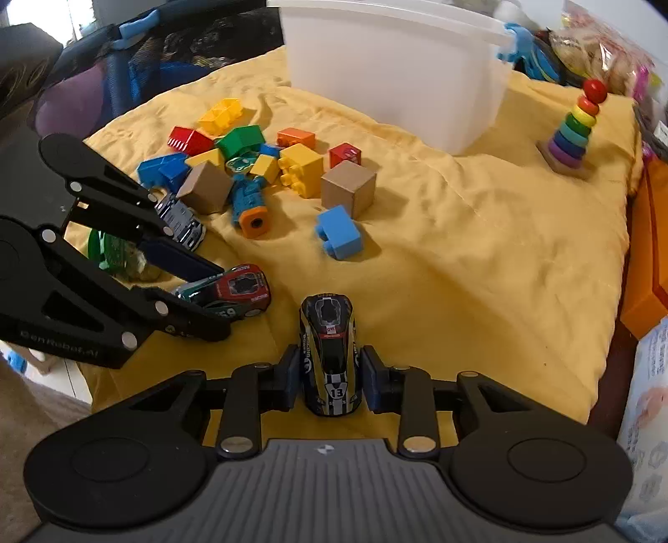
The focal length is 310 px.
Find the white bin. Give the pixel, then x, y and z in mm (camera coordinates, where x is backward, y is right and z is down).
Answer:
(397, 70), at (-232, 60, -192)

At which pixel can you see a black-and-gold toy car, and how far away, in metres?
[329, 355], 0.130 metres

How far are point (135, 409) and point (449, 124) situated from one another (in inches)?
11.56

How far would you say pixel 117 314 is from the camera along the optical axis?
10.2 cm

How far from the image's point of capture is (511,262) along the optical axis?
0.191m

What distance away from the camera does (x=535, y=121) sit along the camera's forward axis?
32.2 cm

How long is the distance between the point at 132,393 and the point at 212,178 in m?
0.153

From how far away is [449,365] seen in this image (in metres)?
0.154

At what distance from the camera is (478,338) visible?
0.530 feet

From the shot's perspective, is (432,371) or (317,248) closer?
(432,371)

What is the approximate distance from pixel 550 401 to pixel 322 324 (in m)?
0.139

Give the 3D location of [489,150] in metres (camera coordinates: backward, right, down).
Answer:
(-0.277, 0.167, -0.138)

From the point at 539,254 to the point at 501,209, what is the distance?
0.048 meters

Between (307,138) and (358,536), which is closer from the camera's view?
(358,536)

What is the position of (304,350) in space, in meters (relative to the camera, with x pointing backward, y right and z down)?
(-0.136, -0.012, 0.031)

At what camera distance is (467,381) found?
0.085 meters

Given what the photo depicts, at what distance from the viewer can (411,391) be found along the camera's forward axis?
0.275 feet

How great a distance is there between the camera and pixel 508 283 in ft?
0.598

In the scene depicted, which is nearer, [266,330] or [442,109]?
[266,330]
